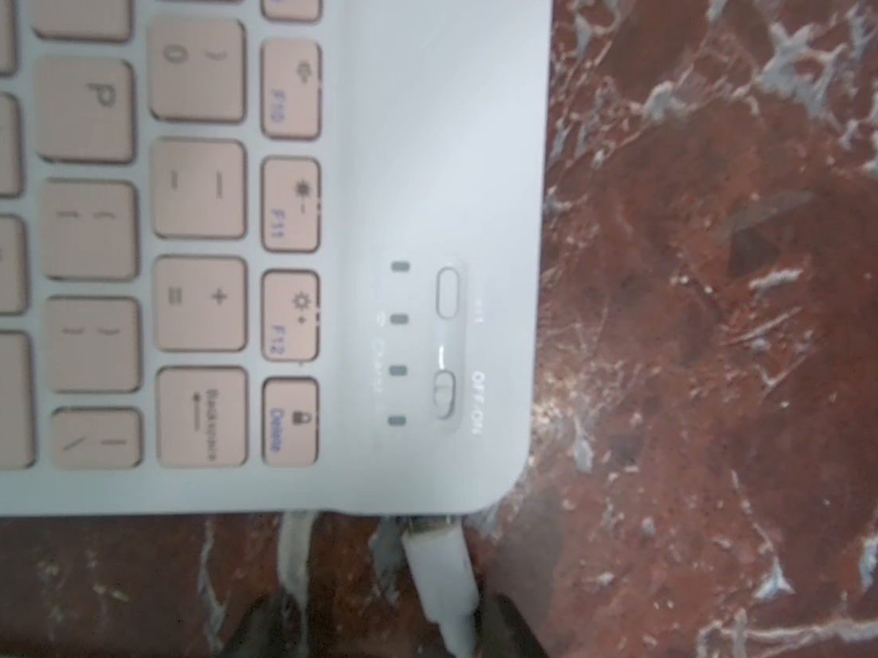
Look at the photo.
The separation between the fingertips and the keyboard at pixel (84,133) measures 9.1 cm.
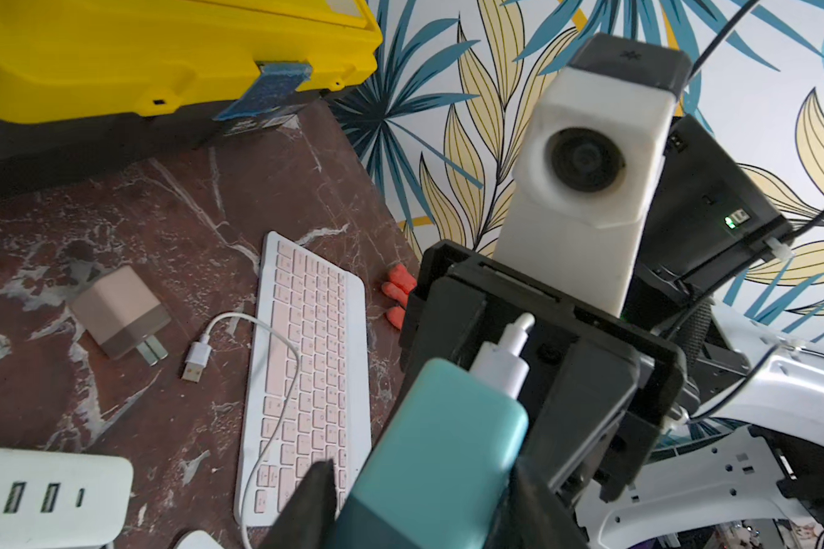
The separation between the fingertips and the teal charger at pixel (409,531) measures 1.8 cm.
